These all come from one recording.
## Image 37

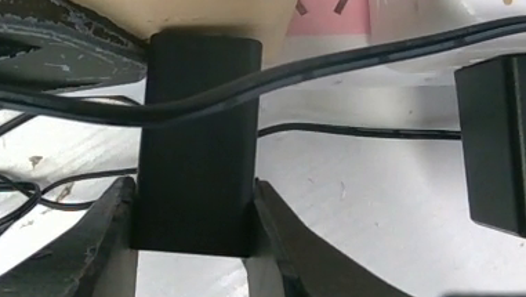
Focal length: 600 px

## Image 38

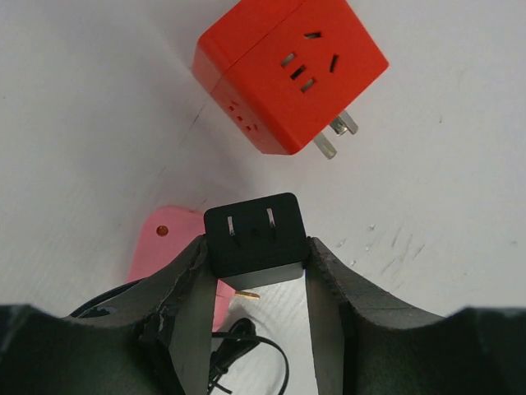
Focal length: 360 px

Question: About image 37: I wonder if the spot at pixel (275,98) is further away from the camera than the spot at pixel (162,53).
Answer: Yes

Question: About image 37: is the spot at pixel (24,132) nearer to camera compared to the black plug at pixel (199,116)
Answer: No

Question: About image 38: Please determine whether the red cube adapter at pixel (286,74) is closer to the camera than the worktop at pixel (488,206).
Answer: Yes

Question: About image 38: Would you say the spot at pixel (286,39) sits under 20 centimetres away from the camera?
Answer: Yes

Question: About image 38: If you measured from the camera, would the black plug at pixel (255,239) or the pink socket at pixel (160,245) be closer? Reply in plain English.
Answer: That's the black plug.

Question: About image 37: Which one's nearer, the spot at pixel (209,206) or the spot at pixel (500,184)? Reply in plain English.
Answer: The spot at pixel (209,206) is closest.

